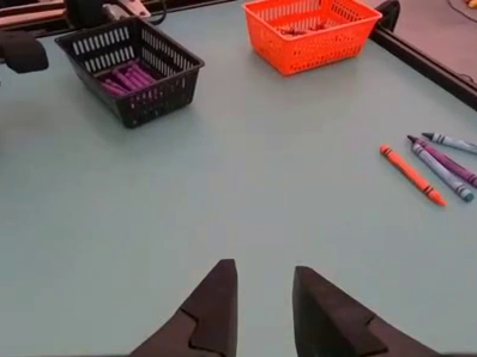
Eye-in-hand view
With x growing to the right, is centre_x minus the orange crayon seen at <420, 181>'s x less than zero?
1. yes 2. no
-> 1
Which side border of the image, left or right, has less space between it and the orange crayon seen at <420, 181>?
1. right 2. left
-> 1
